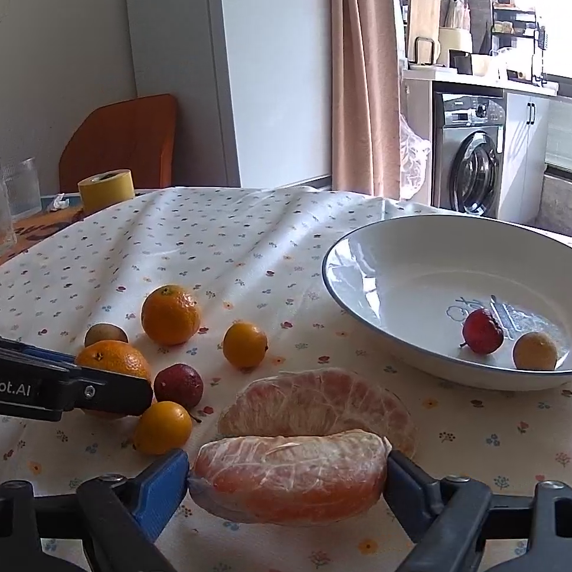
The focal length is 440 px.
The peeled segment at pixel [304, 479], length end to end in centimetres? 6.0 cm
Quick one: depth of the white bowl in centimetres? 31.1 cm
